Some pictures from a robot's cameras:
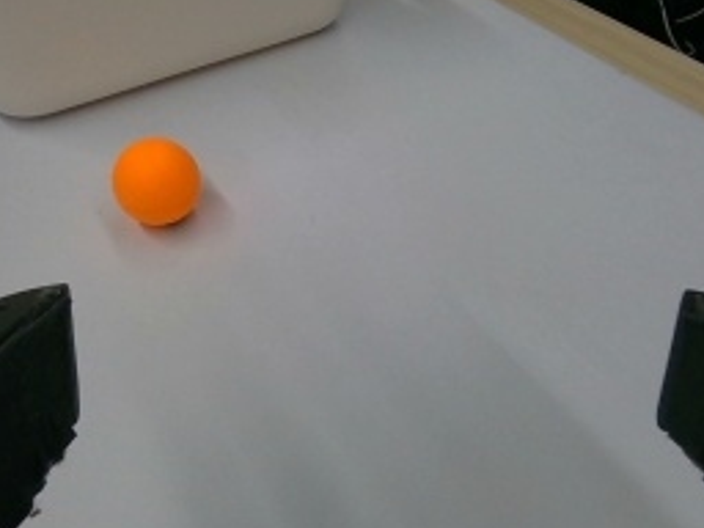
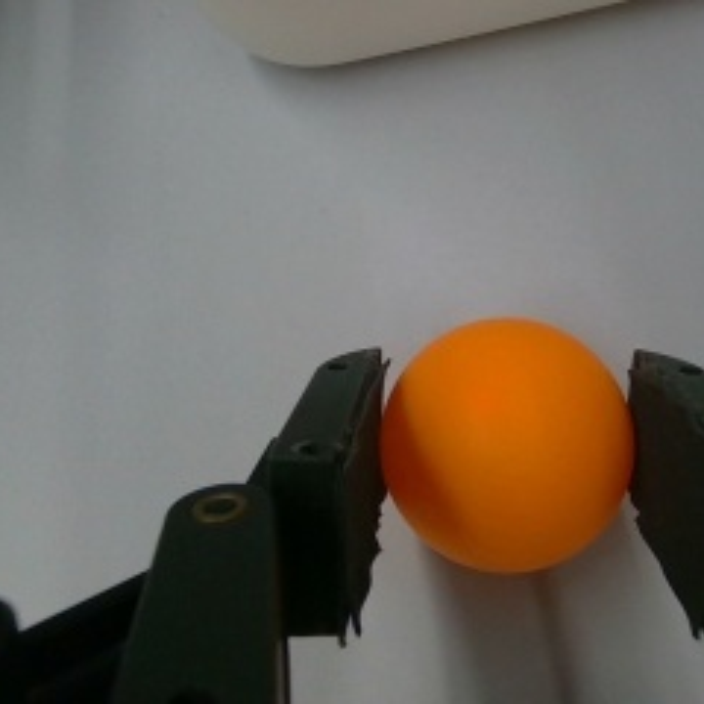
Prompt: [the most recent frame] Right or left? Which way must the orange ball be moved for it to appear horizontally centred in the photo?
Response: left

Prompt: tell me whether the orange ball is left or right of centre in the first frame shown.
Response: left

